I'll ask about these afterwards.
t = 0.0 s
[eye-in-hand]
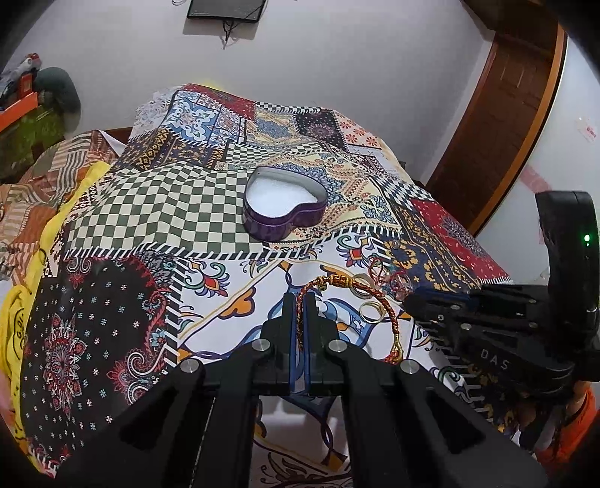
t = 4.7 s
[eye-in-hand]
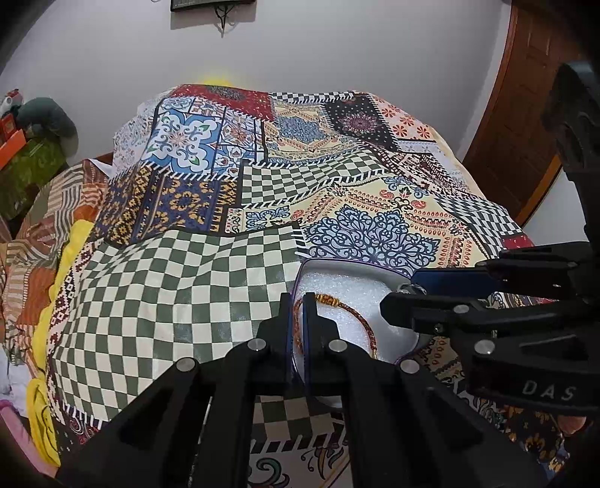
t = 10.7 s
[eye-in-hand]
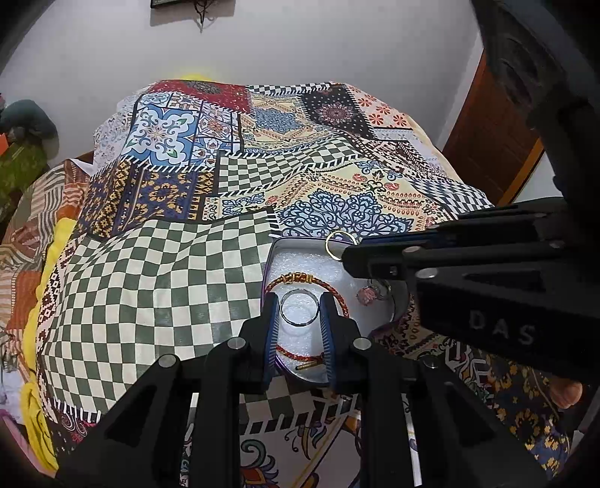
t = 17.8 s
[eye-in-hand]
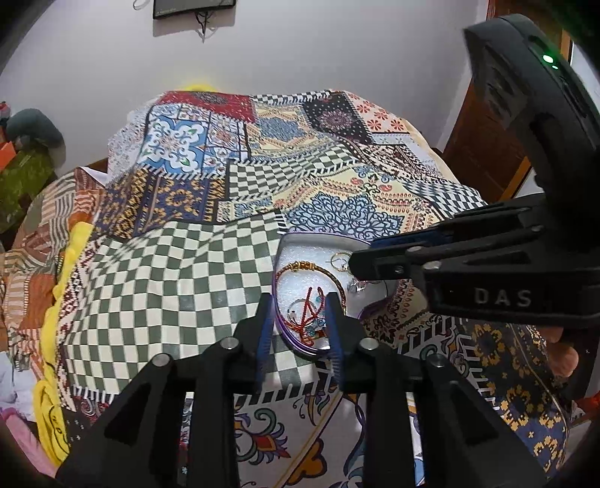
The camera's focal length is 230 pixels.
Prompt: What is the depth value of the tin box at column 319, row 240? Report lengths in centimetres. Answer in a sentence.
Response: It's 19.5 cm away.

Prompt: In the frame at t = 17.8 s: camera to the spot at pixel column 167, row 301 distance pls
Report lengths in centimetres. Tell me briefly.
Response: Roughly 16.6 cm.

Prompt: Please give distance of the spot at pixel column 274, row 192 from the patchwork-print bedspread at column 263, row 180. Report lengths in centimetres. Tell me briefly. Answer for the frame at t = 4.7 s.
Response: Straight line: 4.2 cm.

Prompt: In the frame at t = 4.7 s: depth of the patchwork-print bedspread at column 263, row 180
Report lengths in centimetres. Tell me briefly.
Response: Roughly 32.5 cm.

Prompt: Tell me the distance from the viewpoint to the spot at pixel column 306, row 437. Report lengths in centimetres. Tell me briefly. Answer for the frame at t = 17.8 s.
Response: Roughly 11.7 cm from the viewpoint.

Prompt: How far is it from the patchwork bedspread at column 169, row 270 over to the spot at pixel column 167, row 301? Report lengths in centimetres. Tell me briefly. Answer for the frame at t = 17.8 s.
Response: roughly 3.3 cm

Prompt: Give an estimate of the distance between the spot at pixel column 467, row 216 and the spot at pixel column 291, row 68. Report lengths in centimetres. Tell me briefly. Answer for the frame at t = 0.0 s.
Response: Close to 173.7 cm.

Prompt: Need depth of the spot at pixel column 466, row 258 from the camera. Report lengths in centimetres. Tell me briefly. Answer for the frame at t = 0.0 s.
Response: Approximately 27.2 cm.

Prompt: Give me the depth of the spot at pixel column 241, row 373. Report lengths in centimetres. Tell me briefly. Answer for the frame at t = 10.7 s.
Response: Roughly 6.6 cm.

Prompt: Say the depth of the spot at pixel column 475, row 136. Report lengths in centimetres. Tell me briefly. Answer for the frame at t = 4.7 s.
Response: Depth: 143.4 cm.

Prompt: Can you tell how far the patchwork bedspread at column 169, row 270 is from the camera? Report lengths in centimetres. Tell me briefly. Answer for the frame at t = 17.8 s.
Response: Looks like 18.7 cm.

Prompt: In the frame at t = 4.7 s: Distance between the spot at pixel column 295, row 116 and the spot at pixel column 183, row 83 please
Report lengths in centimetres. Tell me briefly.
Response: Approximately 83.9 cm.

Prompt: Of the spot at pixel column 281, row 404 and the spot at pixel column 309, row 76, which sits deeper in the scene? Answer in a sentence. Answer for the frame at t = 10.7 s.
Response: The spot at pixel column 309, row 76 is further away.

